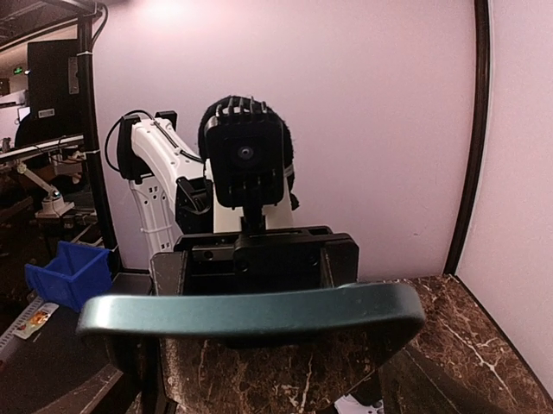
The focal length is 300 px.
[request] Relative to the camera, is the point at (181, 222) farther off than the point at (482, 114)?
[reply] no
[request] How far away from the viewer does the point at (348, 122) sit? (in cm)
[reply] About 66.1 cm.
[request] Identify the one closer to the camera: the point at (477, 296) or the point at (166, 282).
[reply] The nearer one is the point at (166, 282).
